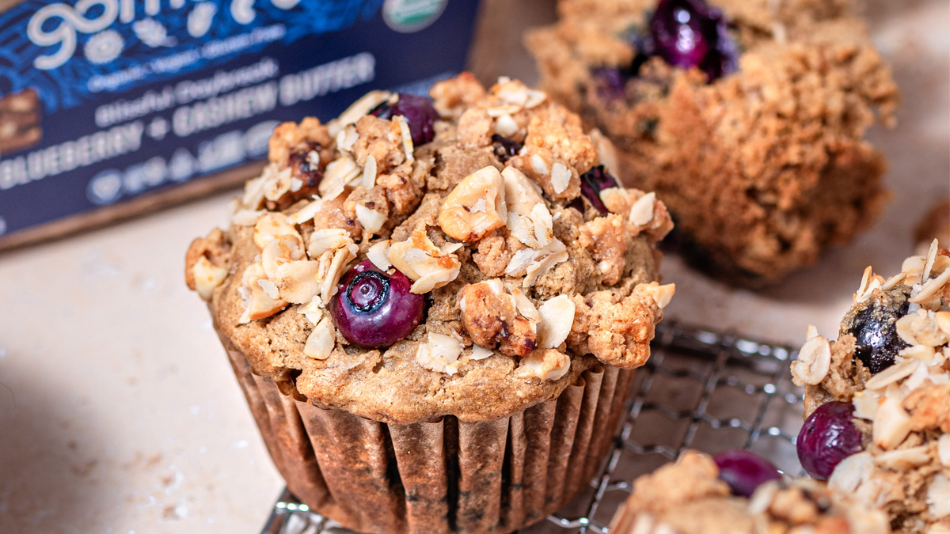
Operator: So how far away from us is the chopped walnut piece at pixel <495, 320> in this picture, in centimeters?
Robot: 21.0
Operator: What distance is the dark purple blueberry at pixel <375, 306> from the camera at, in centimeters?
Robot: 21.2
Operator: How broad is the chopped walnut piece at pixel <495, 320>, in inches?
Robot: 0.4
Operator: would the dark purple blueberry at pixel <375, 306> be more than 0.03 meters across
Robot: no
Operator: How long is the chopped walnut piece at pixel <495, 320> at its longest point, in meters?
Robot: 0.014
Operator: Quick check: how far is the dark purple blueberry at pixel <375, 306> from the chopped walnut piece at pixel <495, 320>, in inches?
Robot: 0.8
